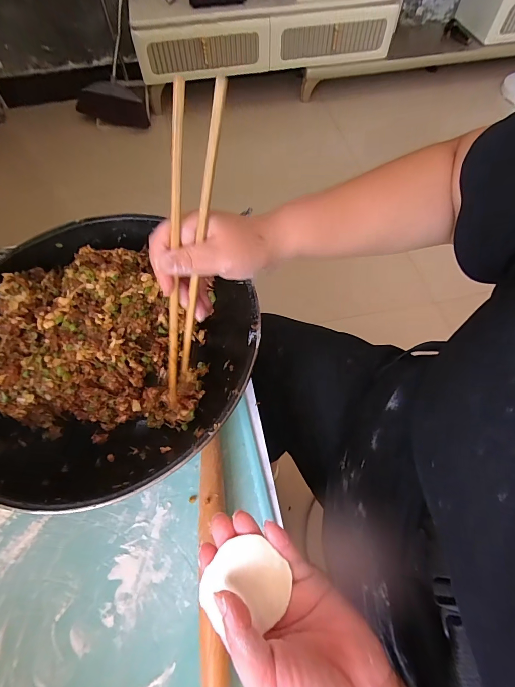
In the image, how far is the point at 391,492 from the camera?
0.923 feet

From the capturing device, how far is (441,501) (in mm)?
187

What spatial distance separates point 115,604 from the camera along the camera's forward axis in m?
0.302

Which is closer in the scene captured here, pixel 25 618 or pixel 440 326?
pixel 25 618

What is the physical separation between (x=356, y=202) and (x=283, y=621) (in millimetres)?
327

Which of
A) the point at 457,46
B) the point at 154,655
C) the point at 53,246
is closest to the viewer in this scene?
the point at 154,655

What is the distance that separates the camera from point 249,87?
1.664 meters

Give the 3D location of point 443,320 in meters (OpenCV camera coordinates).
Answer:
(0.587, -0.072, 1.061)

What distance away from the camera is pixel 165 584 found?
0.308m

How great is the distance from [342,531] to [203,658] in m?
0.146

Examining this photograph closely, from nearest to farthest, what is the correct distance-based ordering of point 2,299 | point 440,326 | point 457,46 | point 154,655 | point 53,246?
point 154,655 < point 2,299 < point 53,246 < point 440,326 < point 457,46

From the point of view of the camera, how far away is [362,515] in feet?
0.947

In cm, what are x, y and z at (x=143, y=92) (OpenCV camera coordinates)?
(-54.2, -119.7, 160.1)

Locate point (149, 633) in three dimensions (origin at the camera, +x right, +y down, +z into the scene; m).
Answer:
(-0.092, 0.248, 0.292)

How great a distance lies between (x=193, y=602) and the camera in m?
0.301

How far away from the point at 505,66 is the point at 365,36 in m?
0.790

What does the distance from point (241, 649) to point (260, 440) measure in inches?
7.46

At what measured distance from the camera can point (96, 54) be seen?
5.472 ft

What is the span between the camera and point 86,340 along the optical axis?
13.44 inches

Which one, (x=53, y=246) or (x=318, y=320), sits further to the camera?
(x=318, y=320)

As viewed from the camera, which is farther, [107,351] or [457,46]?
[457,46]

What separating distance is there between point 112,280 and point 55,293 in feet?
0.235

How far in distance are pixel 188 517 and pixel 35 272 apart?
320 mm
